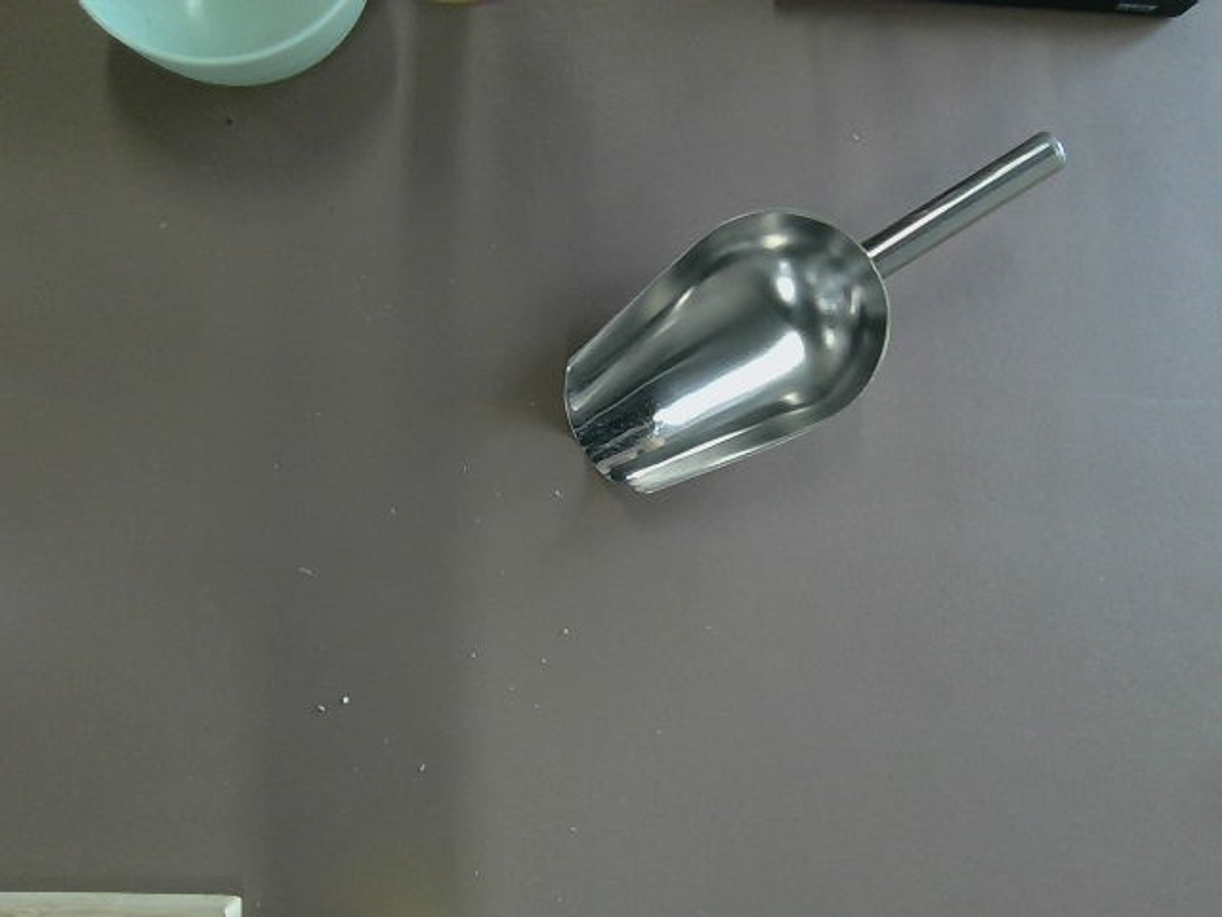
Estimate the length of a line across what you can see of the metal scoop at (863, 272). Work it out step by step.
Physical size ≈ 24.2 cm
Endpoints: (574, 432), (1062, 163)
Apparent size = √((1062 - 574)² + (432 - 163)²) = 557 px
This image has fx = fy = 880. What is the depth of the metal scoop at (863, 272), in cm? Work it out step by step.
Distance = focal length · physical size / apparent size = 880 · 24.2 / 557 = 38.2 cm
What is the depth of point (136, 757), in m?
0.388
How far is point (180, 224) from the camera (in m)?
0.413
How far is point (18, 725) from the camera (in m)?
0.387
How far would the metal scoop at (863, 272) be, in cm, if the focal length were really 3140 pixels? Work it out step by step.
Distance = focal length · physical size / apparent size = 3140 · 24.2 / 557 = 136.4 cm
